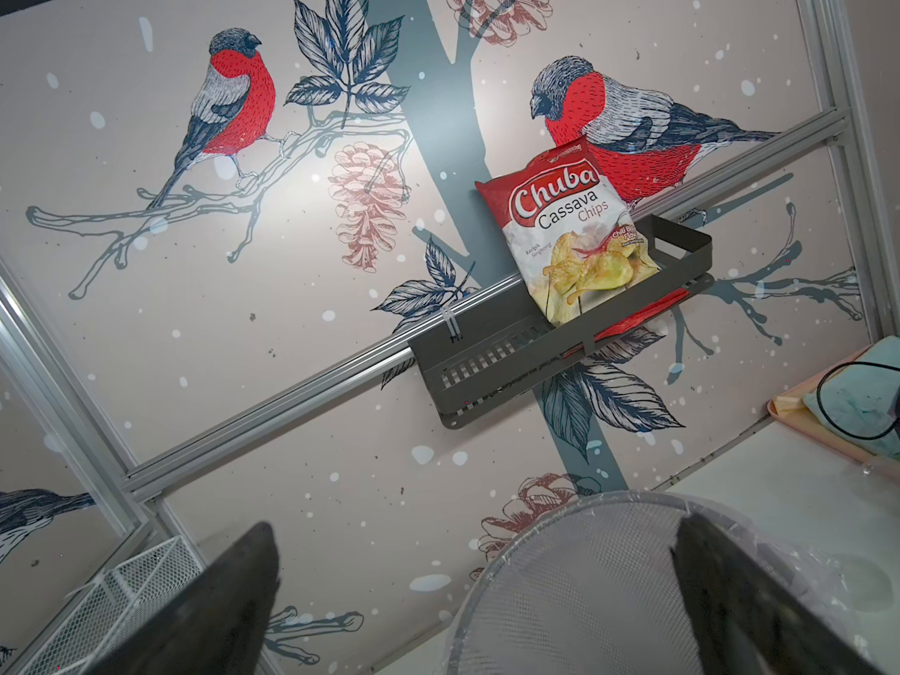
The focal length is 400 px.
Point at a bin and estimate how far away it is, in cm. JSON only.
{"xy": [582, 580], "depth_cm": 36.4}
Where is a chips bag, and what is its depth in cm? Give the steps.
Position in the image: (570, 231)
Edge pixels: (535, 159), (605, 301)
Size in pixels = √((605 − 535)² + (301 − 159)²) = 158 px
Real size ≈ 22.1 cm
Depth = focal length × real size ÷ size in pixels = 400 × 22.1 ÷ 158 = 55.9 cm
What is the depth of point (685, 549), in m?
0.092
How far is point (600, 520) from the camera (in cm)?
35.8
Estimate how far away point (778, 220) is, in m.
0.713
